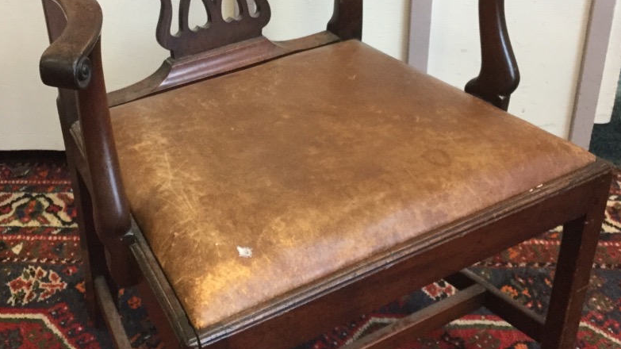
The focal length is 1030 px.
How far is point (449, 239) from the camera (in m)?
0.98
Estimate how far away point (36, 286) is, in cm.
146.3
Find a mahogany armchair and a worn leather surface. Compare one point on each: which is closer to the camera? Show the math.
Mahogany armchair: pixel (275, 111), depth ~ 110.3 cm
Worn leather surface: pixel (314, 171), depth ~ 99.7 cm
Compare the depths: 99.7 < 110.3
Closer: worn leather surface
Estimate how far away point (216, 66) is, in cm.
121.1
